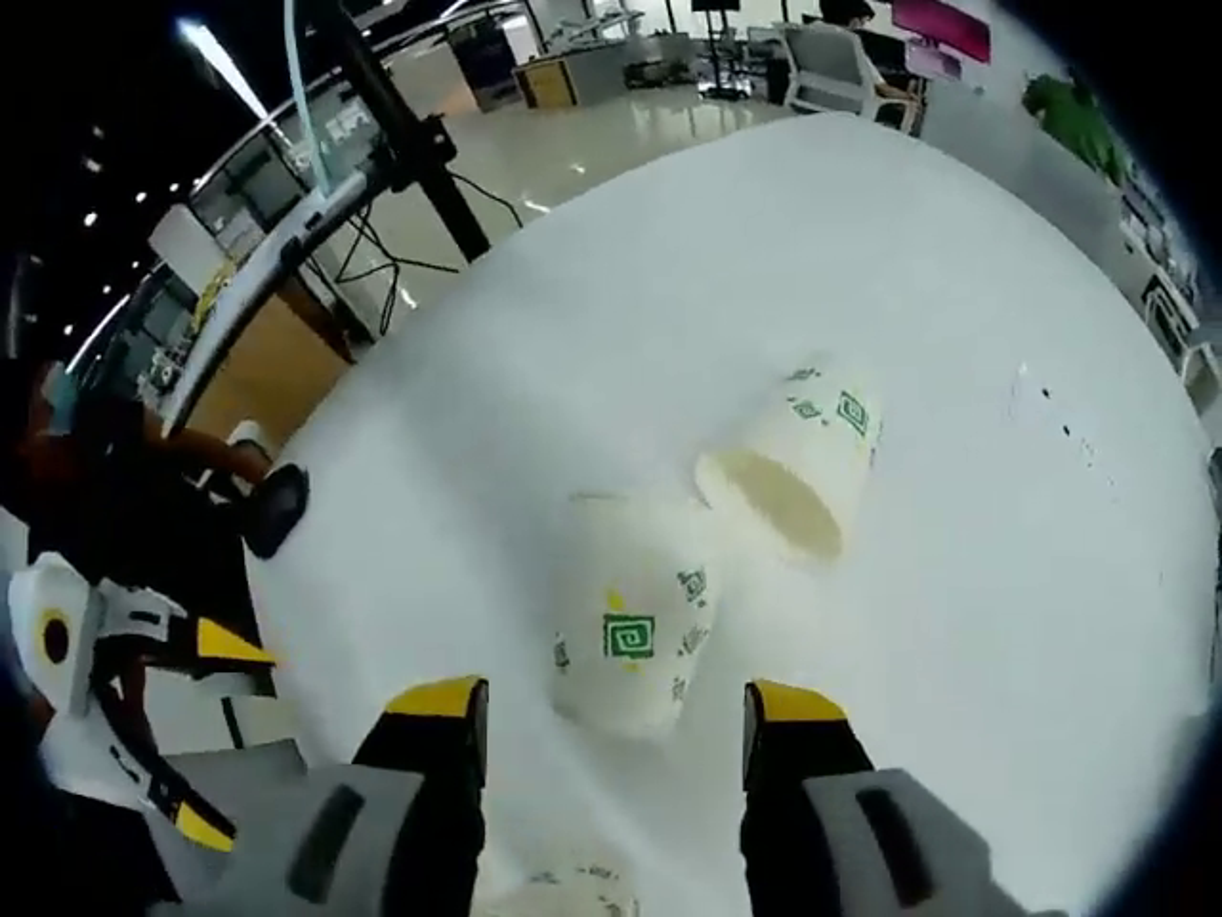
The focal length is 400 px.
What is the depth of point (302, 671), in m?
0.214
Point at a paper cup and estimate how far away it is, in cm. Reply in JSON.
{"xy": [638, 583], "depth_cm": 12.8}
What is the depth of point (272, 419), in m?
1.206
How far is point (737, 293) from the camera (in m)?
0.251
